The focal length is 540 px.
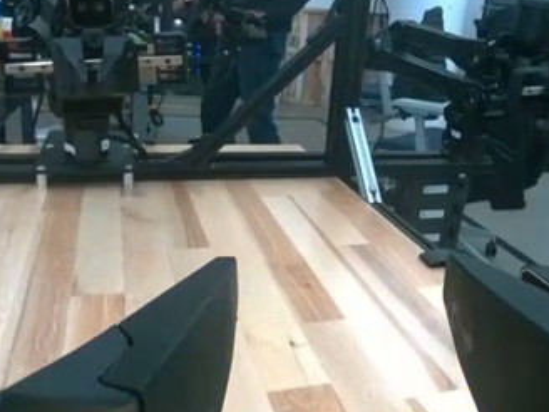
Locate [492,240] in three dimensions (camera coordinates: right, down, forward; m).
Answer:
(1.065, 0.165, 2.606)

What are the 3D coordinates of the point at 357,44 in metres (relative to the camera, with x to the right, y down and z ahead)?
(0.118, -0.229, 0.753)

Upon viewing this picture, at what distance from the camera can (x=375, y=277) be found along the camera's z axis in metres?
0.537

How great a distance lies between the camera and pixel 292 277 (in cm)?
52.6

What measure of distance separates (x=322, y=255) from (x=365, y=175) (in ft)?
0.719

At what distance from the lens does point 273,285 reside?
0.510 meters

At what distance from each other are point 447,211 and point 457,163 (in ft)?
0.271

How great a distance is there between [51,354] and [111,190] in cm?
33.9

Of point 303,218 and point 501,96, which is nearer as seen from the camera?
point 303,218

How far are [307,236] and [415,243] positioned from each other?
0.125m

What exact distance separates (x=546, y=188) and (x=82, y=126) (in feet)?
11.629

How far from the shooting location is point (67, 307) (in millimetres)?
453

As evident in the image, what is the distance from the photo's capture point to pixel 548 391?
71 millimetres

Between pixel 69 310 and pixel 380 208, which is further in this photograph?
pixel 380 208

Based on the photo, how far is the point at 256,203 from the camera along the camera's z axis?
70.5 cm

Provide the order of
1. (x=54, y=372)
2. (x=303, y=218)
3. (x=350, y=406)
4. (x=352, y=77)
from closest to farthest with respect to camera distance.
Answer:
1. (x=54, y=372)
2. (x=350, y=406)
3. (x=303, y=218)
4. (x=352, y=77)

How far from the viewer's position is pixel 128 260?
0.534m

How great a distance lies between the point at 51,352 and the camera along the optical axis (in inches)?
15.63

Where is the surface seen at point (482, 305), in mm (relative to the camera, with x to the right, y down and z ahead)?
(34, 16, 88)

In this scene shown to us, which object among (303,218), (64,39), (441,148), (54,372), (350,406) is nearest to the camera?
(54,372)

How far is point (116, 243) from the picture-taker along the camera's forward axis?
56.8cm

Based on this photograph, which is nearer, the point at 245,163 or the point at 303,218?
the point at 303,218

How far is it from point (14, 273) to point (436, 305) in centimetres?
38.0
